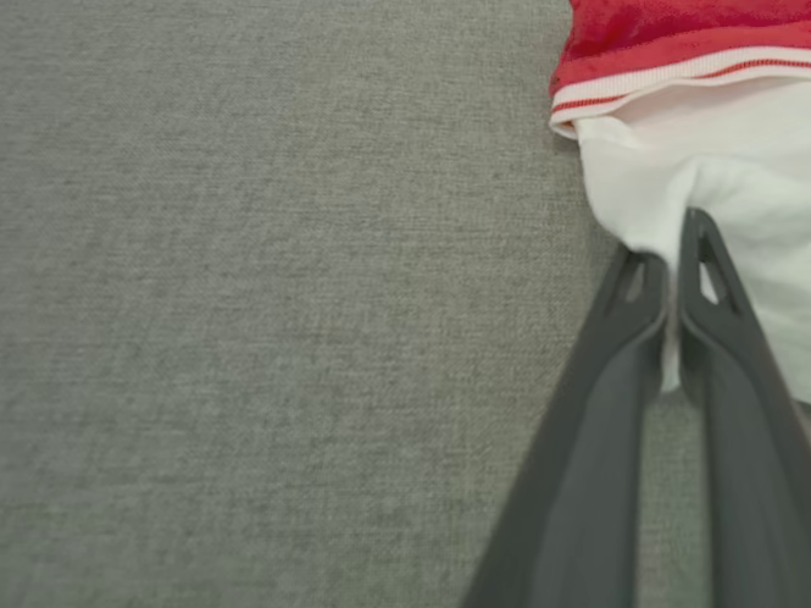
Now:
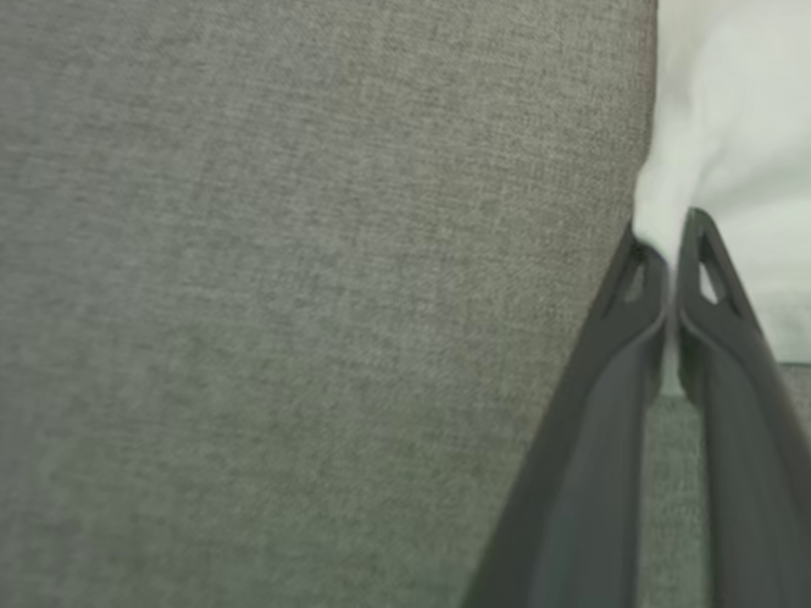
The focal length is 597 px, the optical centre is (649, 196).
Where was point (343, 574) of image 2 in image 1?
out of view
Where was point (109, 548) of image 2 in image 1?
out of view
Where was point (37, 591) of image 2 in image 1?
out of view
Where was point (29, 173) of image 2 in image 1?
out of view
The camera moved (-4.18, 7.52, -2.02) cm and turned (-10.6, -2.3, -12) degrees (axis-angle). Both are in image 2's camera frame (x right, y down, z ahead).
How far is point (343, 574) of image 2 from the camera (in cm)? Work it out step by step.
Match in image 1: out of view, so can't triangulate
Estimated depth ≈ 9.0 cm
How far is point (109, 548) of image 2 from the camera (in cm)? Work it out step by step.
Match in image 1: out of view, so can't triangulate
Estimated depth ≈ 8.4 cm
